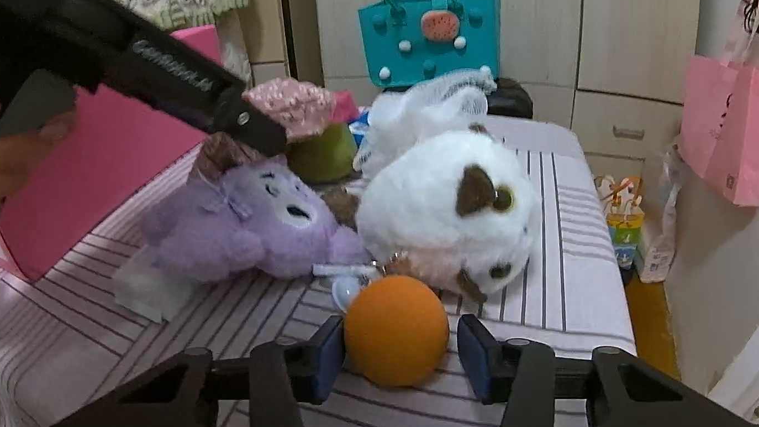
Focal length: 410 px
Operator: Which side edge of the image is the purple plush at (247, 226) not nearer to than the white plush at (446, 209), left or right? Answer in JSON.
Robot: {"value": "right"}
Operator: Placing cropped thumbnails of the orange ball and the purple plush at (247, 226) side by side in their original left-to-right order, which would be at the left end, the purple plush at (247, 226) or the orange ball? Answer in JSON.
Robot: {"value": "the purple plush"}
